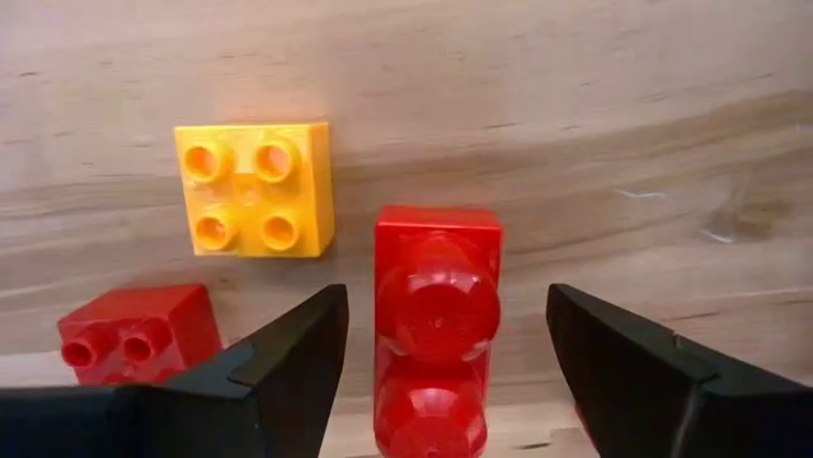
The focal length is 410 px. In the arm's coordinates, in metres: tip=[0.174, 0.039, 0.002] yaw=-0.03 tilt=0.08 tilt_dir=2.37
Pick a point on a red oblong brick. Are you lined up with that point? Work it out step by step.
Red oblong brick: pixel (436, 323)
Spot straight below the gripper: (454, 300)
Offset right in the picture ~ -0.004 m
Offset up in the picture ~ 0.007 m, after correcting for the viewing angle (in raw pixels, the point is below the landing spot)
Picture right, in the arm's axes = (cos(yaw), sin(yaw)) = (cos(-0.03), sin(-0.03)) = (1.000, -0.030)
Picture up, in the arm's axes = (-sin(yaw), cos(yaw)) = (0.030, 1.000)
Move = offset right * picture right + offset up * picture up = -0.004 * (1.000, -0.030) + 0.007 * (0.030, 1.000) = (-0.004, 0.007) m
Goal = tip + move = (0.174, 0.039) + (-0.004, 0.007) = (0.170, 0.046) m
Distance to move = sqrt((-0.004)**2 + 0.007**2) = 0.008 m
Lined up (within 0.02 m)? 0.008 < 0.02, so yes
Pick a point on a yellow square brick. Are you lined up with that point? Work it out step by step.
Yellow square brick: pixel (254, 188)
Spot straight below the gripper: (454, 300)
Offset right in the picture ~ -0.047 m
Offset up in the picture ~ 0.031 m
Picture right, in the arm's axes = (cos(yaw), sin(yaw)) = (cos(-0.03), sin(-0.03)) = (1.000, -0.030)
Picture up, in the arm's axes = (-sin(yaw), cos(yaw)) = (0.030, 1.000)
Move = offset right * picture right + offset up * picture up = -0.047 * (1.000, -0.030) + 0.031 * (0.030, 1.000) = (-0.046, 0.032) m
Goal = tip + move = (0.174, 0.039) + (-0.046, 0.032) = (0.128, 0.071) m
Distance to move = sqrt((-0.046)**2 + 0.032**2) = 0.056 m
Lined up (within 0.02 m)? 0.056 >= 0.02, so no
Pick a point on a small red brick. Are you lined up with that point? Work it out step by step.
Small red brick: pixel (134, 333)
Spot straight below the gripper: (454, 300)
Offset right in the picture ~ -0.084 m
Offset up in the picture ~ -0.008 m
Picture right, in the arm's axes = (cos(yaw), sin(yaw)) = (cos(-0.03), sin(-0.03)) = (1.000, -0.030)
Picture up, in the arm's axes = (-sin(yaw), cos(yaw)) = (0.030, 1.000)
Move = offset right * picture right + offset up * picture up = -0.084 * (1.000, -0.030) + (-0.008) * (0.030, 1.000) = (-0.084, -0.005) m
Goal = tip + move = (0.174, 0.039) + (-0.084, -0.005) = (0.090, 0.034) m
Distance to move = sqrt((-0.084)**2 + (-0.005)**2) = 0.084 m
Lined up (within 0.02 m)? 0.084 >= 0.02, so no
